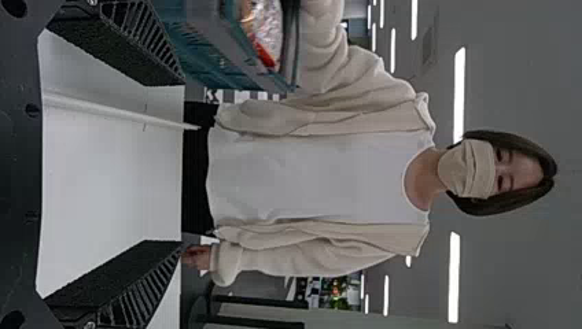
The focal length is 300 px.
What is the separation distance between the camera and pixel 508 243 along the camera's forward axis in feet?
8.92

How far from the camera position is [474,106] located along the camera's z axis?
3.49 metres

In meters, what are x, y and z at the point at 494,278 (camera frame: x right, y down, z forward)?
(2.019, 1.152, 2.922)

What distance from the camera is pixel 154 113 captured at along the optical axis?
0.58m

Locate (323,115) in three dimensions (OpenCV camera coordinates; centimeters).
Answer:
(7.8, -11.4, 72.0)

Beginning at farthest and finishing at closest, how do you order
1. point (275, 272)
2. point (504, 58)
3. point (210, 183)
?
1. point (504, 58)
2. point (275, 272)
3. point (210, 183)

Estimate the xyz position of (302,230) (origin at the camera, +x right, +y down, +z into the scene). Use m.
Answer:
(0.030, 0.175, 0.768)

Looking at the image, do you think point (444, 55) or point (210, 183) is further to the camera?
point (444, 55)

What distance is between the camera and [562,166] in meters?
2.15

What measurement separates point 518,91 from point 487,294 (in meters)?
2.03

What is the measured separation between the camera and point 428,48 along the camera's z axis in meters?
5.19

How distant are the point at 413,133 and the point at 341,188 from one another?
232 mm

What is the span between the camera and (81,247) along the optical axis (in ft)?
1.37

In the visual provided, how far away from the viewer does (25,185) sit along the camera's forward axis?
124mm

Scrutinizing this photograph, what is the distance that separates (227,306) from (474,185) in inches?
113.41

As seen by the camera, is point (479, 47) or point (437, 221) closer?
point (479, 47)

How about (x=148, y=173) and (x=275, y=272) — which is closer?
(x=148, y=173)

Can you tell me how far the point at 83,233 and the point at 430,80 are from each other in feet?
18.53

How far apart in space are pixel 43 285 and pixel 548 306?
3.06 meters

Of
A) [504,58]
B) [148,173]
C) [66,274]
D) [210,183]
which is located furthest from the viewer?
[504,58]

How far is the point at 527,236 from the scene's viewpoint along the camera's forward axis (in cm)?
247.4

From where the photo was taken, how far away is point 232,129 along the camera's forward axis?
0.73m

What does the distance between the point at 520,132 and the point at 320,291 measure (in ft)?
27.60
